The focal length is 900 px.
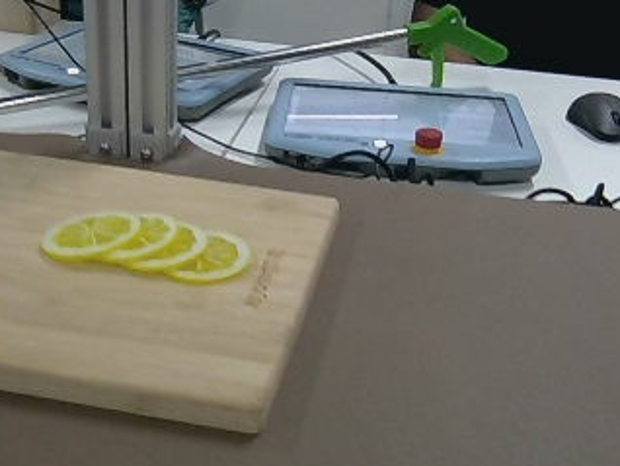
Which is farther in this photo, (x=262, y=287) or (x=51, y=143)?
(x=51, y=143)

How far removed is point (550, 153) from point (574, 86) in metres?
0.275

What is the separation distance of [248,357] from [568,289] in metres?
0.230

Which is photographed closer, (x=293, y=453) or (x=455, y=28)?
(x=293, y=453)

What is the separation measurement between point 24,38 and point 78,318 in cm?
95.5

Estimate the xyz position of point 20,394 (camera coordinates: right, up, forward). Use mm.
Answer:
(-142, -80, 445)

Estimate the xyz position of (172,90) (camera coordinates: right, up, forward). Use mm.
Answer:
(-103, 107, 680)

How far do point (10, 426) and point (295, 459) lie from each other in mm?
135

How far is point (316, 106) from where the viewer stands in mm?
1059

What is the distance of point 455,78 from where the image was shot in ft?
4.195

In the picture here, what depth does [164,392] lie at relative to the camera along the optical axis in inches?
16.90

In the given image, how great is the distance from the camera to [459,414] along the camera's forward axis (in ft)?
1.492

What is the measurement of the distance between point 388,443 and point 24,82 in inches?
33.58

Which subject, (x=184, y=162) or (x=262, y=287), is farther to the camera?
(x=184, y=162)

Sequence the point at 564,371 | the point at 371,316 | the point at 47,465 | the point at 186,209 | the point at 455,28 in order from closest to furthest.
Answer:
the point at 47,465
the point at 564,371
the point at 371,316
the point at 186,209
the point at 455,28

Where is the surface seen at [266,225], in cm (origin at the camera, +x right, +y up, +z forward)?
(-2.8, 0.5, 58.5)

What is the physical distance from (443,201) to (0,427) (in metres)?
0.370

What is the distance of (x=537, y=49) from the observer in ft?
5.275

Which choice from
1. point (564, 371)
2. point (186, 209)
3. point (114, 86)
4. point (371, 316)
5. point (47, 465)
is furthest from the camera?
point (114, 86)

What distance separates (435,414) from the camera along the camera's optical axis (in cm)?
45.4

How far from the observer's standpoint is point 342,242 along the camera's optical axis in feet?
1.988

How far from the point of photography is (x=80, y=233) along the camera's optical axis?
548 mm

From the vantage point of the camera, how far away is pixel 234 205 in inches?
23.93
